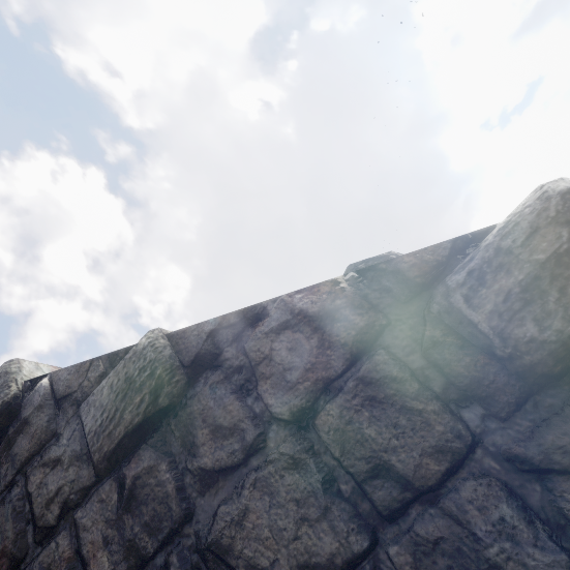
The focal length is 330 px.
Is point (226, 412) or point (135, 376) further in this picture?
point (135, 376)

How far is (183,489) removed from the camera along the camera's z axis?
140 centimetres

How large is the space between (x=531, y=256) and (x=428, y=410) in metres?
0.61

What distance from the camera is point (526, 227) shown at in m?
1.15

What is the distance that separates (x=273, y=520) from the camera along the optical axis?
1191mm

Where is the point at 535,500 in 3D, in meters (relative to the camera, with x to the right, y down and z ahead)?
(0.70, 0.60, 0.91)

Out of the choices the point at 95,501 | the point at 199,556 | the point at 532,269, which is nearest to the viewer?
the point at 532,269

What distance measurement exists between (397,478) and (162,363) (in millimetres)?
1187

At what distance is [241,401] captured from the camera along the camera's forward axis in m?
1.44

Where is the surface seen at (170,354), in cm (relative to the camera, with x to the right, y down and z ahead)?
(-60, 37, 171)

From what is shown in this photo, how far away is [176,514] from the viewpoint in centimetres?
137

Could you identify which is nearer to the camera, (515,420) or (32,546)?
(515,420)

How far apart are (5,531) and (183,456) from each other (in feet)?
4.22

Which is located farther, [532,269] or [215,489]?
[215,489]

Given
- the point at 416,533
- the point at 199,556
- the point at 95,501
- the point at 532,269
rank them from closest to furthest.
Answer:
the point at 416,533
the point at 532,269
the point at 199,556
the point at 95,501

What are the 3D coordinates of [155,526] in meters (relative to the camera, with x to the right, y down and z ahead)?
(-0.56, 1.04, 1.39)

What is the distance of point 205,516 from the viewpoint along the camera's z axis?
1.31 meters

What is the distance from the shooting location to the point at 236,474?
132 cm

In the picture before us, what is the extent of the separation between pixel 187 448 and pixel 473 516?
1.12 meters

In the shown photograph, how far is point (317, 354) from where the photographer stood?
4.50 feet

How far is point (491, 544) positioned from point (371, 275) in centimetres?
94

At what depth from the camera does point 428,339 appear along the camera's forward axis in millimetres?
1200

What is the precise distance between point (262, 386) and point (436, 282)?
0.83 m
